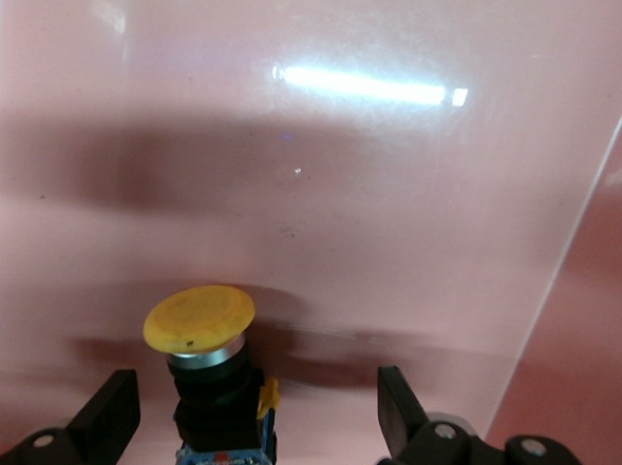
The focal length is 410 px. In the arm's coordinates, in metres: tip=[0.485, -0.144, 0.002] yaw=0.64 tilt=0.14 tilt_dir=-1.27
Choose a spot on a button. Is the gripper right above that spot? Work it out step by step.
Button: pixel (215, 388)
Where the gripper would land: (259, 386)
Gap right in the picture ≈ -0.014 m
Gap up in the picture ≈ 0.010 m
Picture right, in the arm's axes = (cos(yaw), sin(yaw)) = (cos(0.64), sin(0.64)) = (0.802, 0.597)
Picture up, in the arm's axes = (-sin(yaw), cos(yaw)) = (-0.597, 0.802)
Move = gap right × picture right + gap up × picture up = -0.014 × (0.802, 0.597) + 0.010 × (-0.597, 0.802) = (-0.017, 0.000) m
New position = tip + move = (0.485, -0.144) + (-0.017, 0.000) = (0.468, -0.144) m
Length of the move = √((-0.017)² + 0.000²) = 0.017 m
Lined up (within 0.02 m)? 0.017 < 0.02, so yes
